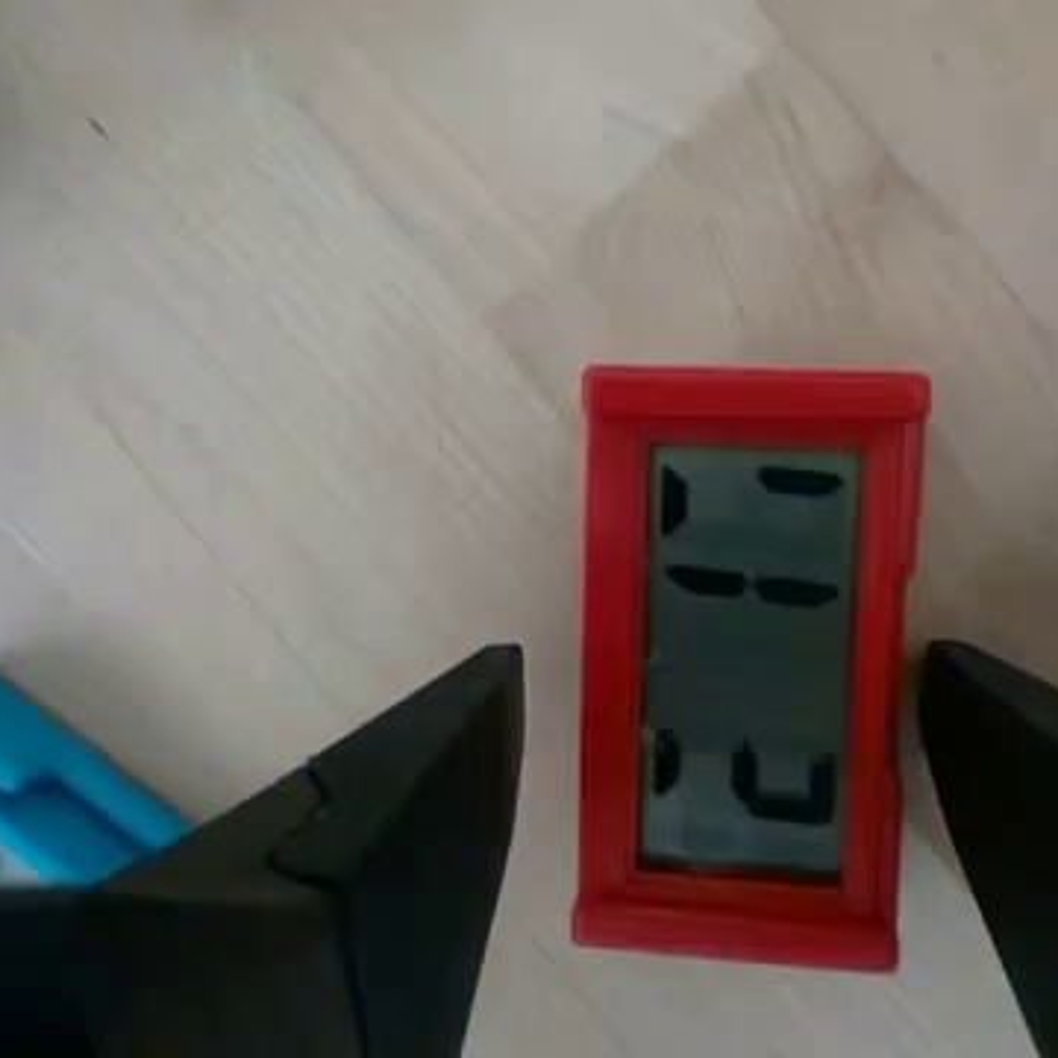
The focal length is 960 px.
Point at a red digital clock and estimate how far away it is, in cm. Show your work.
Position in the image: (756, 465)
Edge pixels: (744, 960), (757, 372)
Span in pixels = √((757 - 744)² + (960 - 372)²) = 588 px
Real span ≈ 6.0 cm
Depth = focal length × real span / span in pixels = 960 × 6.0 / 588 = 9.8 cm
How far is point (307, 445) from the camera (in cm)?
11.7
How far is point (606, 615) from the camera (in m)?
0.10
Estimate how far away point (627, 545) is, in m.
0.10
